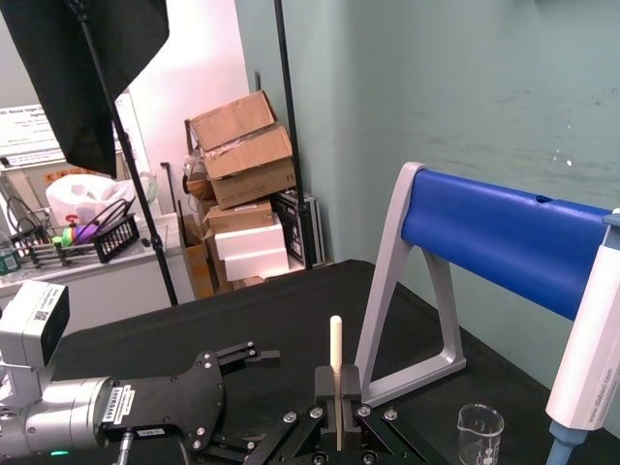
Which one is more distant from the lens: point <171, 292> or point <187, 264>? point <187, 264>
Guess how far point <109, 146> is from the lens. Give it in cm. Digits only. 109.1
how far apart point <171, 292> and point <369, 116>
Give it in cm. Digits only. 80.9
